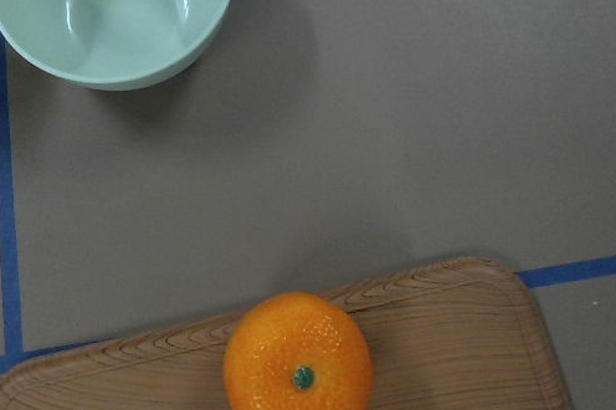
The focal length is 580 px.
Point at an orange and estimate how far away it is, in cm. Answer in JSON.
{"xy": [296, 359], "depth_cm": 25.0}
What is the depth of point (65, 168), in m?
0.341
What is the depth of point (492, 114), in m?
0.340
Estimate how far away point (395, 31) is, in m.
0.354
